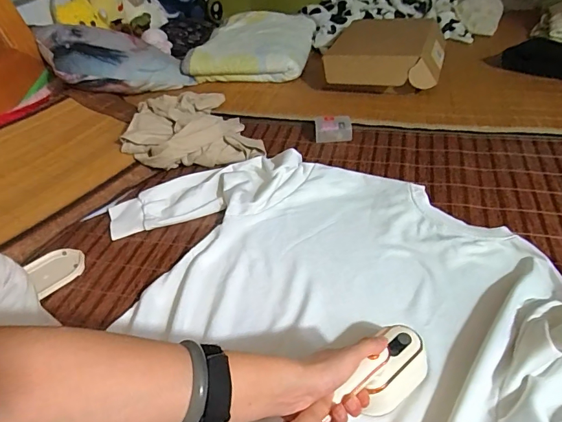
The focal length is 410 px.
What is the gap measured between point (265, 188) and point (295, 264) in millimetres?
183

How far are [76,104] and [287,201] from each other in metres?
0.633

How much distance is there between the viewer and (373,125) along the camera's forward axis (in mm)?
953

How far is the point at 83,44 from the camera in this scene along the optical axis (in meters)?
1.051

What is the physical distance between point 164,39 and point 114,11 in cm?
24.5

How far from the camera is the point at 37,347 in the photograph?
0.857 ft

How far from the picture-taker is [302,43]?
1.220m

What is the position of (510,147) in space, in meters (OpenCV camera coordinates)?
(0.477, -0.133, 0.862)

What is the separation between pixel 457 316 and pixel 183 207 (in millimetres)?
508

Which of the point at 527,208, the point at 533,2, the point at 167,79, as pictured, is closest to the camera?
the point at 527,208

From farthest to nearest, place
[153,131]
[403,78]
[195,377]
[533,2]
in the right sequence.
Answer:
1. [533,2]
2. [403,78]
3. [153,131]
4. [195,377]

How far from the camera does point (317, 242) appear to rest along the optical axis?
2.330 ft

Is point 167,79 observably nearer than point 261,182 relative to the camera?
No

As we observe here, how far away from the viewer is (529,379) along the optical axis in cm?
47.9

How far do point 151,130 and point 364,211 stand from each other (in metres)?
0.483

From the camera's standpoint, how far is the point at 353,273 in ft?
2.148

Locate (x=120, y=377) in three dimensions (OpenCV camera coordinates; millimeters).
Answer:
(-109, 113, 280)

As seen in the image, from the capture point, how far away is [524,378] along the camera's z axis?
483 mm

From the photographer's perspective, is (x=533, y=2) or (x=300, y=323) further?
(x=533, y=2)

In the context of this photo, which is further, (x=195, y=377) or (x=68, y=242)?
(x=68, y=242)

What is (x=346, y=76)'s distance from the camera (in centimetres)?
103.8

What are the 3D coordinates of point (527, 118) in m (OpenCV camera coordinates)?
(0.538, -0.203, 0.904)

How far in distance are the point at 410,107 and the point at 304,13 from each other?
2.107 feet
